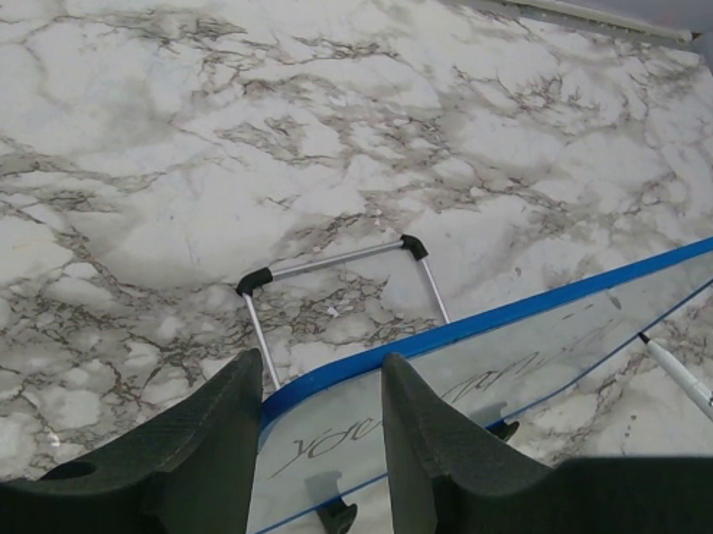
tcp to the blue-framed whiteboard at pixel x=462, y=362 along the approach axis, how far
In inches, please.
1.1 in along the approach axis.
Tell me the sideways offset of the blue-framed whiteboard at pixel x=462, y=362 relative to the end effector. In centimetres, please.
From here, 4.7 cm right.
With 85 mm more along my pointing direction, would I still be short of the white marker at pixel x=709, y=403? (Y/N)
N
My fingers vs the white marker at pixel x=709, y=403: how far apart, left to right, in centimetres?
Probably 18.6 cm right.
